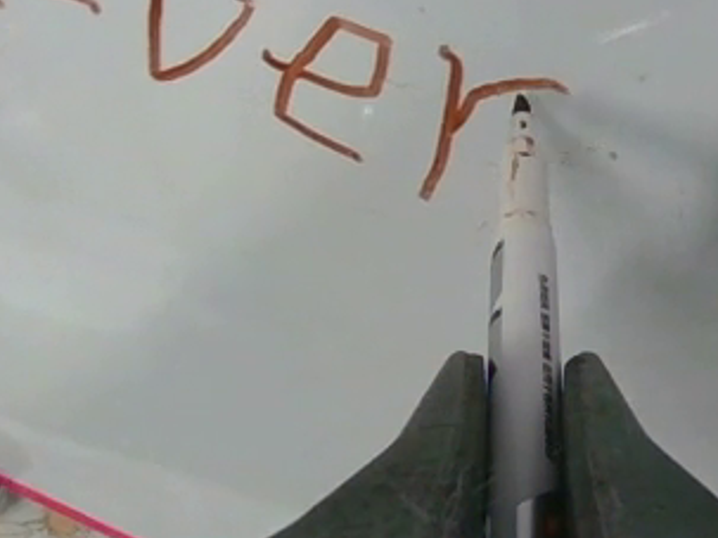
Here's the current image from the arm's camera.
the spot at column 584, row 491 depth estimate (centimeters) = 9
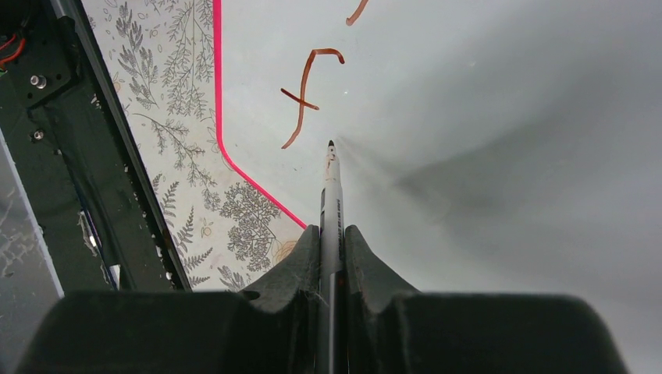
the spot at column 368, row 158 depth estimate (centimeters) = 20
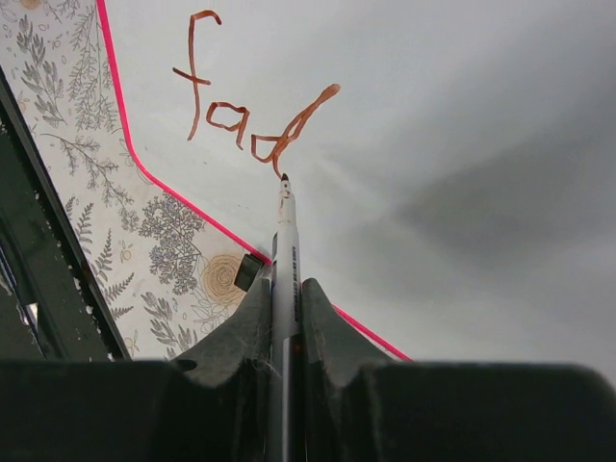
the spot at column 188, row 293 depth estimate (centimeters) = 33
